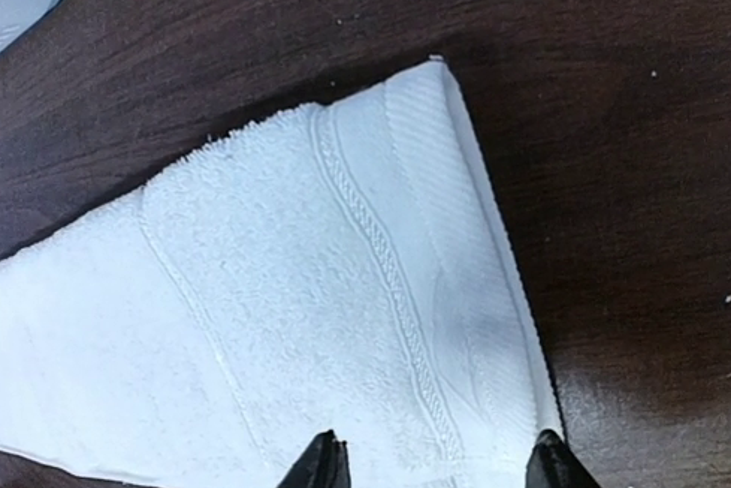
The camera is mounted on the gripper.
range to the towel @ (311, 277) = 12.2 cm
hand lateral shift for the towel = 3.0 cm left
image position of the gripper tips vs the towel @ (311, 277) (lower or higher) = lower
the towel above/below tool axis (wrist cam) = 1.7 cm up
